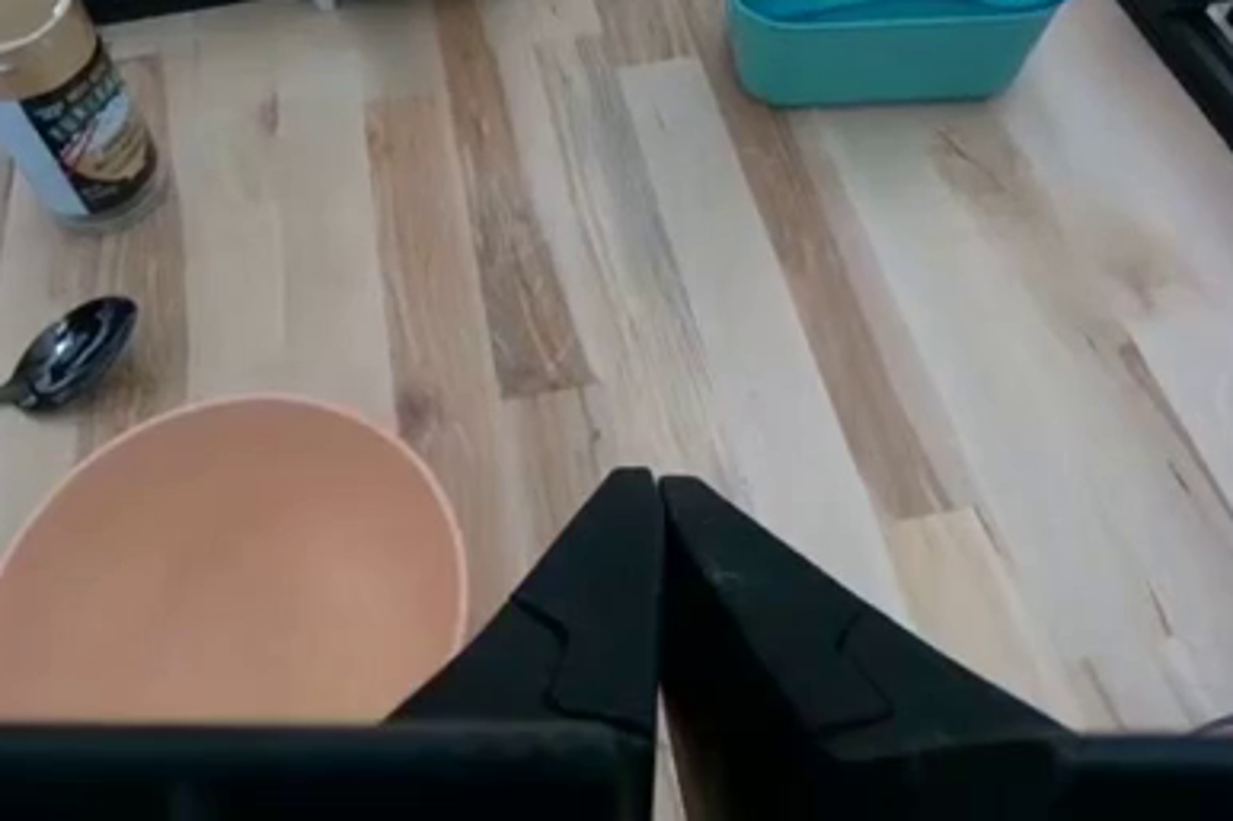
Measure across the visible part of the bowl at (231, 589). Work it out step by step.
Actual size ≈ 14.2 cm
Edge pixels: (4, 560), (461, 560)
Apparent size = 461 − 4 = 457 px
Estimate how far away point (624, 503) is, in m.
0.094
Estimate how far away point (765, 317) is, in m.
0.447
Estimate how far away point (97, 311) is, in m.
0.436
